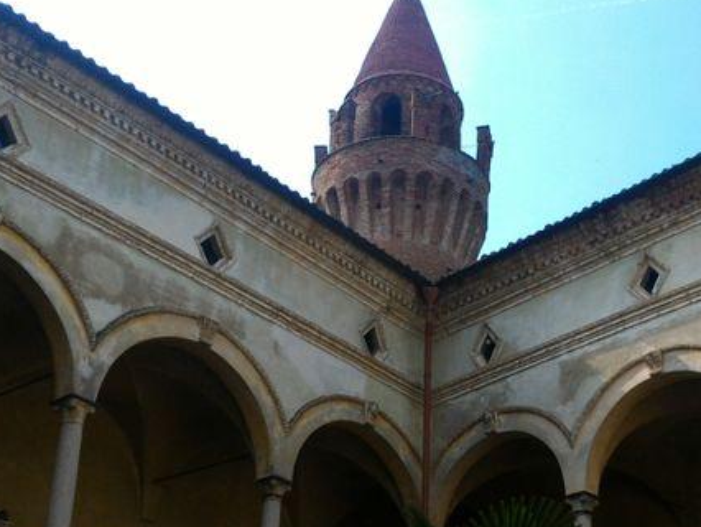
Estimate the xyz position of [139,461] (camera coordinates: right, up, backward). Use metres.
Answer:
(-2.36, -2.22, -16.40)

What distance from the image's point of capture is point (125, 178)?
46.8ft

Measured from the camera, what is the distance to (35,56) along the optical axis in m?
13.7

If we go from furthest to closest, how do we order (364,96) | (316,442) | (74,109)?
(364,96) → (316,442) → (74,109)

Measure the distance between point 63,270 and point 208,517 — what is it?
465 cm

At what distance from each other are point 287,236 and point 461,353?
8.27 feet

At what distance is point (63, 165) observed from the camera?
13.7 metres

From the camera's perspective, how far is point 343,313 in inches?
631

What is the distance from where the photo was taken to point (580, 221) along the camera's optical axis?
617 inches

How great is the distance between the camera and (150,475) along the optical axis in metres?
16.4

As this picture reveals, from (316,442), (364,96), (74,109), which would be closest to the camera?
(74,109)

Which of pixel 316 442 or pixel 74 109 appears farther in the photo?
pixel 316 442

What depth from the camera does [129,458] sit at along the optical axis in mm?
16431

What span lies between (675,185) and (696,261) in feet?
2.87

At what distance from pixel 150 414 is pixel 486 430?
3729 mm

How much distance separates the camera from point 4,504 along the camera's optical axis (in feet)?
49.8

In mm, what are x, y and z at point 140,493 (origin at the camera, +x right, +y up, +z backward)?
(-2346, -2580, -16431)

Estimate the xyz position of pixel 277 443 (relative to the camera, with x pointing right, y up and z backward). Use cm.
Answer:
(-72, -179, -1442)

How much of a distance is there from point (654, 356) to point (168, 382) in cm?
538

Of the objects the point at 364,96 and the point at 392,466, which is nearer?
the point at 392,466

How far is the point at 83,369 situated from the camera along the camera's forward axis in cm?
1301

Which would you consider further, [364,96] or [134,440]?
[364,96]

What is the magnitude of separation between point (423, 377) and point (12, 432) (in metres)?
4.54
